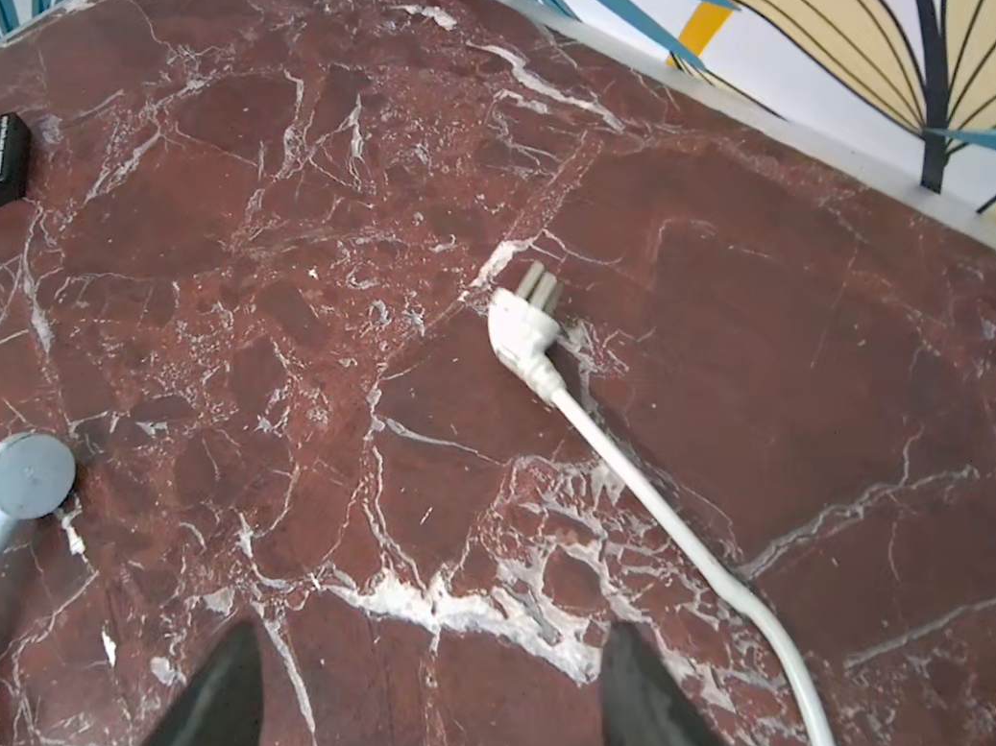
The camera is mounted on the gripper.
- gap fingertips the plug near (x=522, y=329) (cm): 22.2
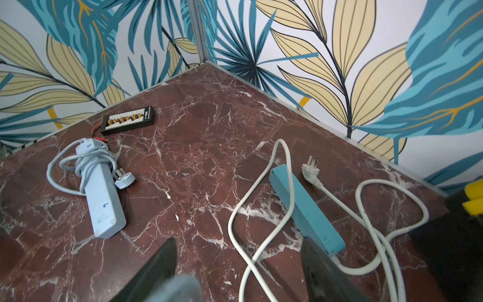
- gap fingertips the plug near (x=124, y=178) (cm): 36.6
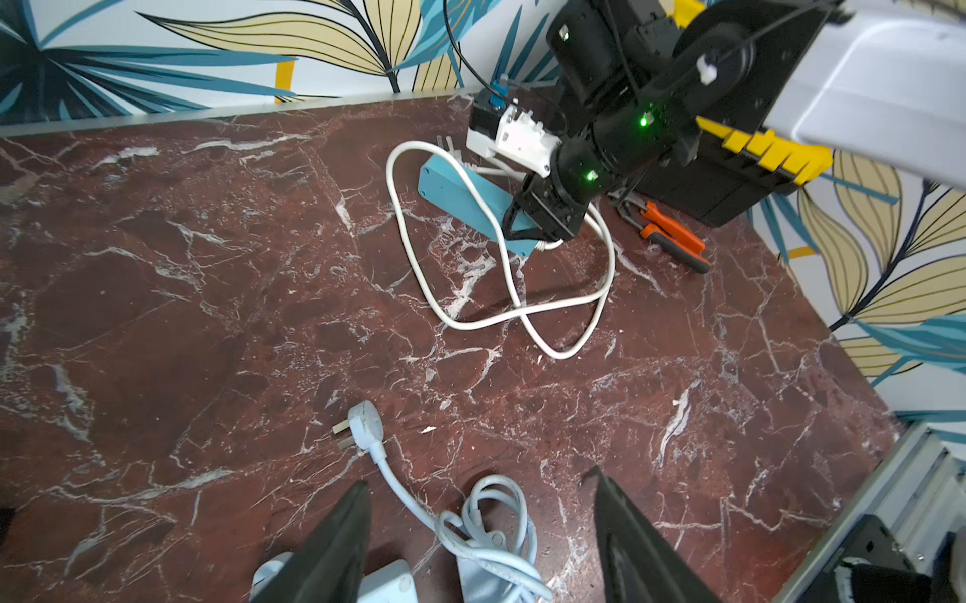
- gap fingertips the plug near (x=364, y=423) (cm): 21.4
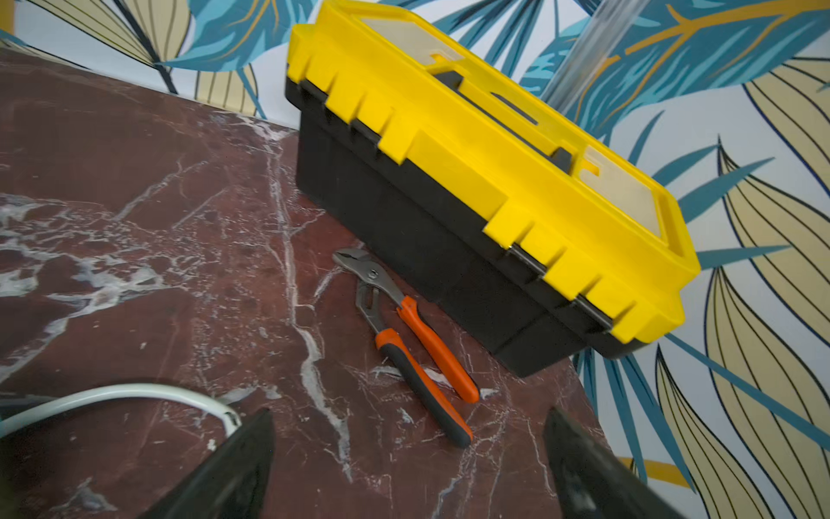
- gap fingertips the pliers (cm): 22.4
